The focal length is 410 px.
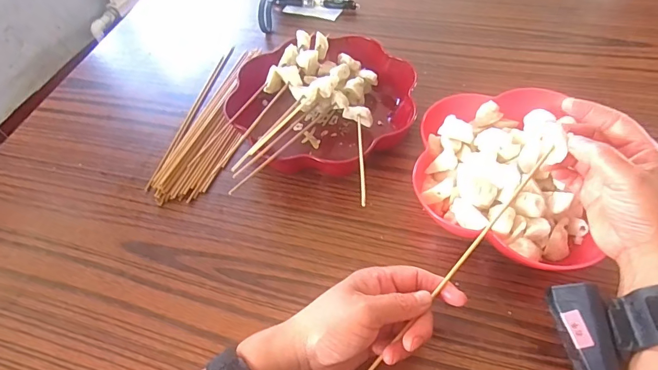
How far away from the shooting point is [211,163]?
459mm

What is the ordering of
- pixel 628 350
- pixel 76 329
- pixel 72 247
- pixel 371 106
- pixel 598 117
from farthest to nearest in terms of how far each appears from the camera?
pixel 371 106 → pixel 72 247 → pixel 76 329 → pixel 598 117 → pixel 628 350

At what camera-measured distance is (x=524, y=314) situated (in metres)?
0.340

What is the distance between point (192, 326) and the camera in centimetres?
35.6

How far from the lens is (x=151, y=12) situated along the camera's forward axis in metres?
0.642

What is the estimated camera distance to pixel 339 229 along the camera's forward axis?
0.404 m

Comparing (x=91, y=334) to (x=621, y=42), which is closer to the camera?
(x=91, y=334)

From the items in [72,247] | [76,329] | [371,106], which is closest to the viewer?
[76,329]

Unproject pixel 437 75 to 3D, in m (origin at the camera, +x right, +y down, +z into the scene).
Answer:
(0.139, -0.140, 0.528)

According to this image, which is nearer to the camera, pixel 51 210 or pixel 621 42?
pixel 51 210

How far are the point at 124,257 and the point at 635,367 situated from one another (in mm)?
423

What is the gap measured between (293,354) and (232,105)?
11.22 inches

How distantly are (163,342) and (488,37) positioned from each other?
535 millimetres

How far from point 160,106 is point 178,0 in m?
0.248

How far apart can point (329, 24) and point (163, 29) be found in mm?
256

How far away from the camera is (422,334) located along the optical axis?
28.8 centimetres

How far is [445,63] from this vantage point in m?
0.542

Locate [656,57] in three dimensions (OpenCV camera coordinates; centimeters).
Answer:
(40.9, -15.9, 51.5)

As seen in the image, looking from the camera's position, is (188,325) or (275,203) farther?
(275,203)

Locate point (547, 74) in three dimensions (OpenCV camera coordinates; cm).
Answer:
(27.2, -13.8, 51.5)

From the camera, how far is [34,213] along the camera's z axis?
43.5cm

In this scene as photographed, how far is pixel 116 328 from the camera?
1.183 ft

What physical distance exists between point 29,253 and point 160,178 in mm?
143
